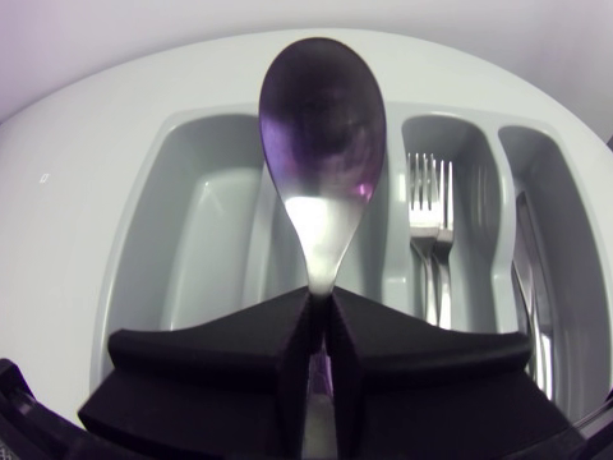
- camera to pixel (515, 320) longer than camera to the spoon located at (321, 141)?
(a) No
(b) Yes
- (b) Yes
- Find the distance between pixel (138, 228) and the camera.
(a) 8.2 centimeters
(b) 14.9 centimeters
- (b) 14.9 centimeters
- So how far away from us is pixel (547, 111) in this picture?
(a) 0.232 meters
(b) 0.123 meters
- (a) 0.232 meters
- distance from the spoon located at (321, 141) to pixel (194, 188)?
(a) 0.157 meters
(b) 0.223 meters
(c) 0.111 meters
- (a) 0.157 meters
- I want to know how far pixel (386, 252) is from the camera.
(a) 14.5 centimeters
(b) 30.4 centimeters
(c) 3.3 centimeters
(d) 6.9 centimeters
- (a) 14.5 centimeters
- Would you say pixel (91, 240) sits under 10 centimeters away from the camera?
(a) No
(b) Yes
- (a) No
